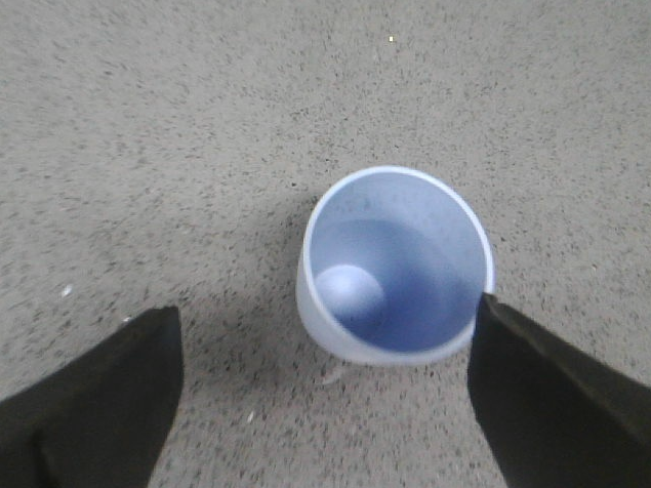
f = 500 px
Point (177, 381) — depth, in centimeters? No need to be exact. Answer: 11
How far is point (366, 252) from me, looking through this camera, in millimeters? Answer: 290
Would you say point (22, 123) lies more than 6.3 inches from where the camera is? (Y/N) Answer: Y
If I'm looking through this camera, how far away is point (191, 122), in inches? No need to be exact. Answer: 13
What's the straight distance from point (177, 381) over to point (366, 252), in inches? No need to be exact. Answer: 8
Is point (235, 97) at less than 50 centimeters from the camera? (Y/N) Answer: Y
